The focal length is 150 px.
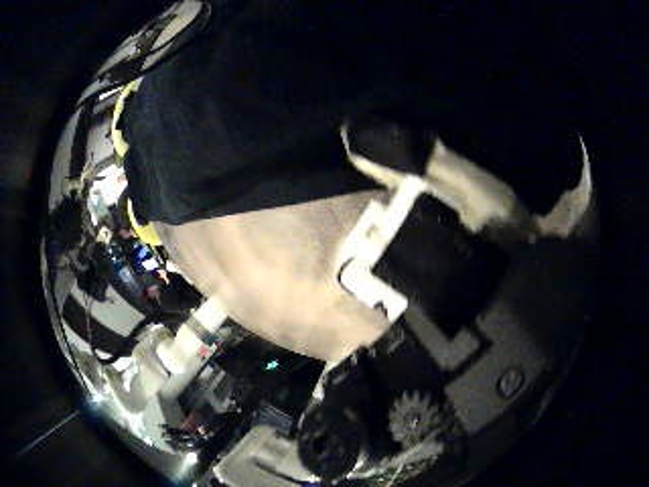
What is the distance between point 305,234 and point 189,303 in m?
1.710

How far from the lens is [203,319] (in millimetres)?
380

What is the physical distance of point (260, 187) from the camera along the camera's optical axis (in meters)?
0.086

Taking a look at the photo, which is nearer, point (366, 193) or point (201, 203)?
point (366, 193)

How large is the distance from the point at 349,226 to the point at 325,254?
25 millimetres

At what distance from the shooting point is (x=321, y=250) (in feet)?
0.299

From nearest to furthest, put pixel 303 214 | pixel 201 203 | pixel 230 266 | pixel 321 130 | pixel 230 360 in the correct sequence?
pixel 321 130 → pixel 303 214 → pixel 201 203 → pixel 230 266 → pixel 230 360

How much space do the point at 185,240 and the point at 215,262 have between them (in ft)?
0.295

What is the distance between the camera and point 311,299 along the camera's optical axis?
12.2 centimetres

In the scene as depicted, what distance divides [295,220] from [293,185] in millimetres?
20

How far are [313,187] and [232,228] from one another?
0.085m

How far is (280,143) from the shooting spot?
0.066m

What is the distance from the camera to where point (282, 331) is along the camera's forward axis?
0.659 ft

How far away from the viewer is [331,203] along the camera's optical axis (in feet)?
0.241

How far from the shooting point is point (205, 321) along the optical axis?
38.1 cm

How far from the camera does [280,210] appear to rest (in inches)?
3.46

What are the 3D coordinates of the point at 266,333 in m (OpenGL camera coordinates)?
(-0.100, -0.179, -0.253)

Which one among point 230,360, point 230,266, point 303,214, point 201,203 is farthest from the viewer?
point 230,360

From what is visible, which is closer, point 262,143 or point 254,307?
point 262,143

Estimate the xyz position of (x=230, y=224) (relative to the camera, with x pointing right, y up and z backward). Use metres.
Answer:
(-0.075, 0.013, -0.117)

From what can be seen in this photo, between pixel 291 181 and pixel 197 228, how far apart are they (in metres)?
0.153

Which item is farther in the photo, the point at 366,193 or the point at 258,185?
the point at 258,185

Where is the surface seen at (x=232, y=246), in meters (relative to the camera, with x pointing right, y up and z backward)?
(-0.083, -0.007, -0.133)
